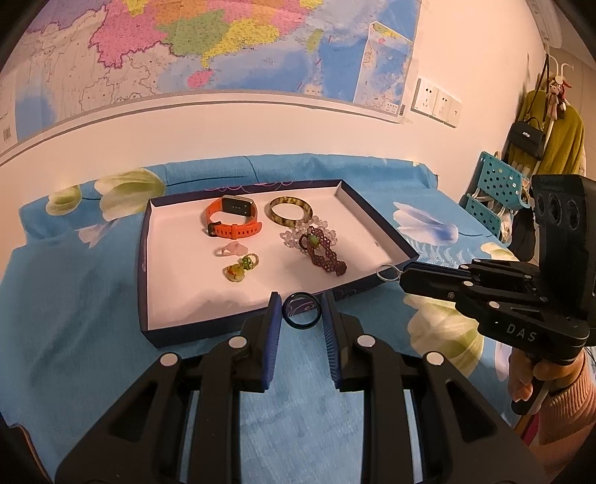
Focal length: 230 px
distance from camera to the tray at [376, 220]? 313 millimetres
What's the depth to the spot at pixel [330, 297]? 113 millimetres
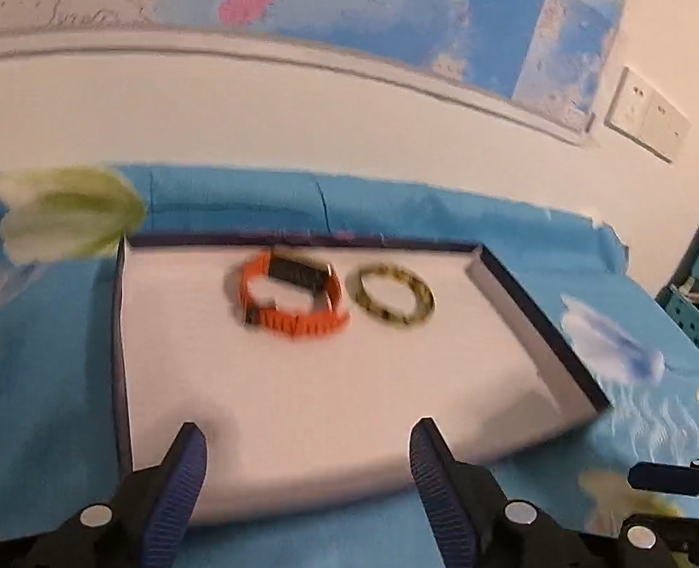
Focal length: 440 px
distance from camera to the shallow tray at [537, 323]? 325 millimetres
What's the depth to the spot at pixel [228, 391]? 216 millimetres
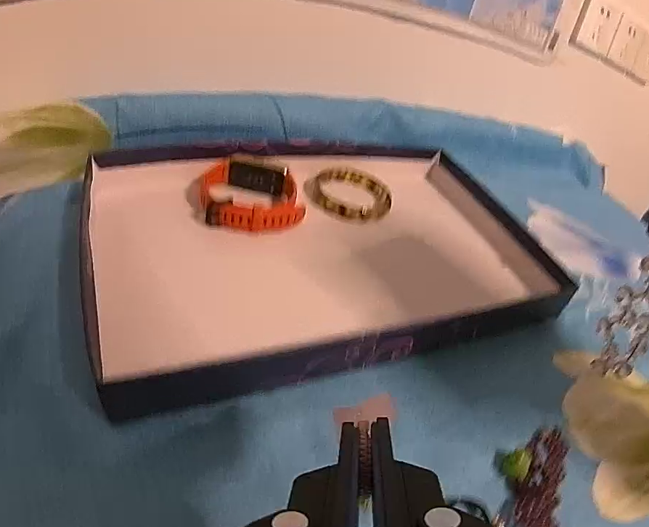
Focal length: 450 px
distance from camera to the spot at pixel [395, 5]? 373 millimetres
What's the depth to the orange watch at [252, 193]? 316 millimetres
